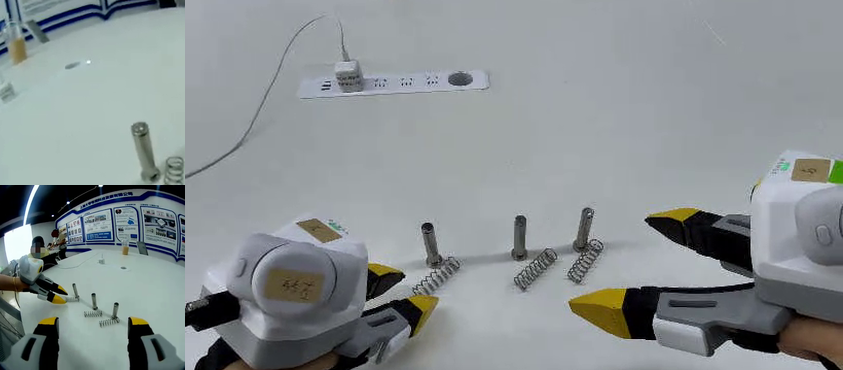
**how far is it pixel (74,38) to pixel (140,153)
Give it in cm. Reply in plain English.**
In the real scene, pixel (74,38) and pixel (140,153) are separated by 74.2 cm, point to point.

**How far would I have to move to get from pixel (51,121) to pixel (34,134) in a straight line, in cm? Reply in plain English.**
As the crow flies, pixel (51,121) to pixel (34,134) is 3.2 cm.

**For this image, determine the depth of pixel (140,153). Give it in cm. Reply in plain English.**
In camera coordinates, pixel (140,153) has a depth of 12.1 cm.

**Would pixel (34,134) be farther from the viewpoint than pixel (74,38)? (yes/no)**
No

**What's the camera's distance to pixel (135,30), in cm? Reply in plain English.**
Pixel (135,30) has a depth from the camera of 63.0 cm.

